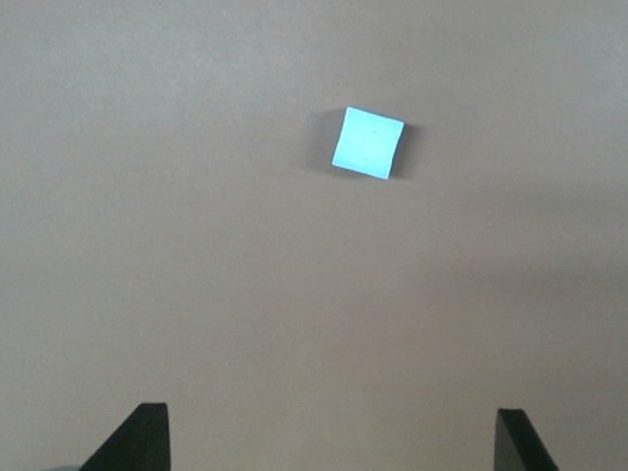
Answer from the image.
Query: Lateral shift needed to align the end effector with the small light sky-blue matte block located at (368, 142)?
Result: right by 1.0 centimeters
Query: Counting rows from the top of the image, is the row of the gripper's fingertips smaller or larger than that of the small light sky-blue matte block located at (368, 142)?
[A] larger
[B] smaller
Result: [A] larger
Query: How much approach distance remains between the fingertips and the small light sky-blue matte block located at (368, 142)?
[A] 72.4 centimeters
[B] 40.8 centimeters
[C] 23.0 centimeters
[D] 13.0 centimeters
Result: [B] 40.8 centimeters
